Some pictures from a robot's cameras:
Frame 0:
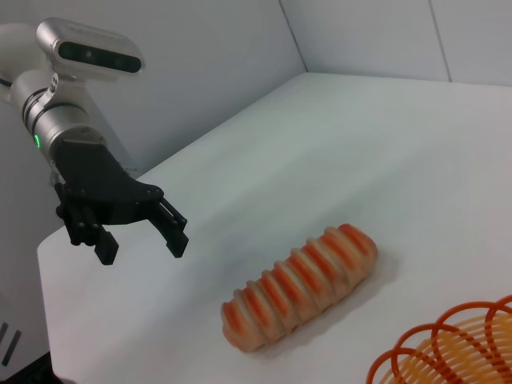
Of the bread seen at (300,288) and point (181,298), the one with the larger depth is point (181,298).
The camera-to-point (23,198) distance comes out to 100.1 centimeters.
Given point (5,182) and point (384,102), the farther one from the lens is point (5,182).
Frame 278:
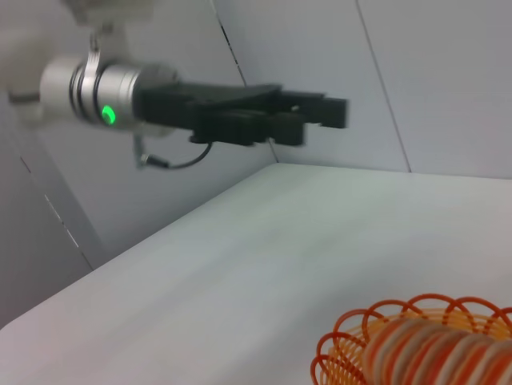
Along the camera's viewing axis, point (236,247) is 73.2 centimeters out.
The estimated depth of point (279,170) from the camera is 100.0 centimeters.
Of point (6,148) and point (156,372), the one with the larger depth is point (6,148).
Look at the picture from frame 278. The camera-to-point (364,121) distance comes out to 74.1 centimeters.
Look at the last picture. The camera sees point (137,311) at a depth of 68.0 centimeters.
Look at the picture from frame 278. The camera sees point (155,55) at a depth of 93.8 centimeters.
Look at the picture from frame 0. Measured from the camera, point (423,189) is 49.9 centimeters away.
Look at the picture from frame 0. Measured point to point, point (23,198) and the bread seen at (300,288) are 78.4 centimeters apart.
